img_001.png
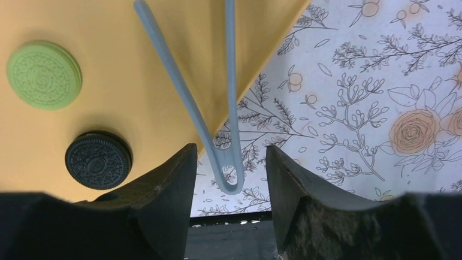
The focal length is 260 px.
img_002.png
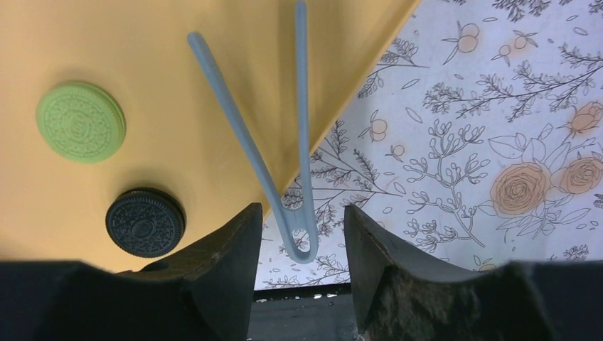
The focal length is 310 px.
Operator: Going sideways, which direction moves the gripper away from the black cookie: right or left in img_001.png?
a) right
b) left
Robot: a)
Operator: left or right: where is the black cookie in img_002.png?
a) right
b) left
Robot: b)
